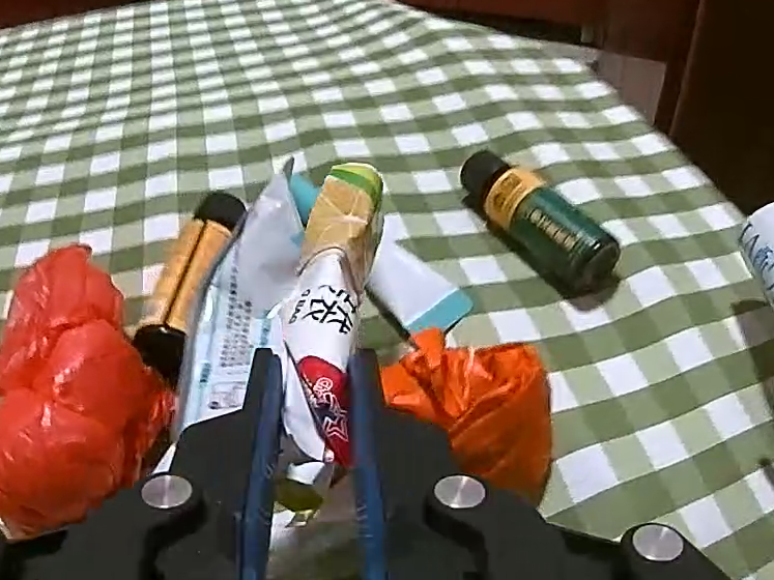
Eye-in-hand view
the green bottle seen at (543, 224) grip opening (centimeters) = 2.4
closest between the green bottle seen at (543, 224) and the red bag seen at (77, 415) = red bag
